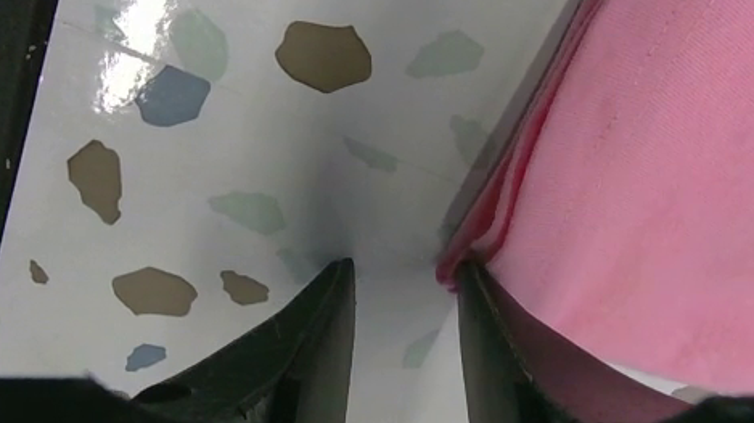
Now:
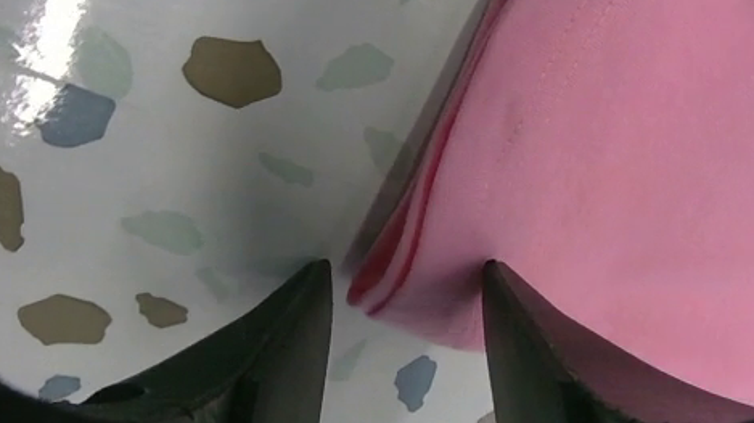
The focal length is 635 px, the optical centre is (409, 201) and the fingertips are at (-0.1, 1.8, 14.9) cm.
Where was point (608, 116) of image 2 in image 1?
[705, 111]
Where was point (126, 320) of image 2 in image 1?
[210, 296]
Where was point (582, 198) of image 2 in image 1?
[672, 195]
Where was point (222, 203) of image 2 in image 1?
[306, 186]
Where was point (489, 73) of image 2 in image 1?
[584, 66]
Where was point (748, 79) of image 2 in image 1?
out of view
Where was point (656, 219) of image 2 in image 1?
[749, 220]
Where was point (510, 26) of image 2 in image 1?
[608, 18]
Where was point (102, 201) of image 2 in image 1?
[193, 180]
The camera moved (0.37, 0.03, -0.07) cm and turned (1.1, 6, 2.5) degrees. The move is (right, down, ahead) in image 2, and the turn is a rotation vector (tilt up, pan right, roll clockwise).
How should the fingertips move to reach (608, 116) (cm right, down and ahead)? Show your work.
Match in image 1: (705, 111)
Lens distortion: small, but the shift is too small to rely on once the turn is undone
Depth by eye ≈ 14.5 cm
Right of the camera = (x − centre x) × depth / focal length = (608 − 409) × 14.5 / 635 = 4.5 cm
Down from the camera = (y − centre y) × depth / focal length = (116 − 201) × 14.5 / 635 = -1.9 cm
From the fingertips = (right, down, depth) − fingertips = (4.5, -1.9, 14.5) − (-0.1, 1.8, 14.9) = (4.6, -3.7, -0.4) cm
Would the fingertips close on that exact spot? no
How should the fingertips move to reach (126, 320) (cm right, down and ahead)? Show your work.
Match in image 1: (210, 296)
Lens distortion: small, but the shift is too small to rely on once the turn is undone
Depth by eye ≈ 14.6 cm
Right of the camera = (x − centre x) × depth / focal length = (126 − 409) × 14.6 / 635 = -6.5 cm
Down from the camera = (y − centre y) × depth / focal length = (320 − 201) × 14.6 / 635 = 2.7 cm
From the fingertips = (right, down, depth) − fingertips = (-6.5, 2.7, 14.6) − (-0.1, 1.8, 14.9) = (-6.4, 0.9, -0.3) cm
Would the fingertips close on that exact spot? no
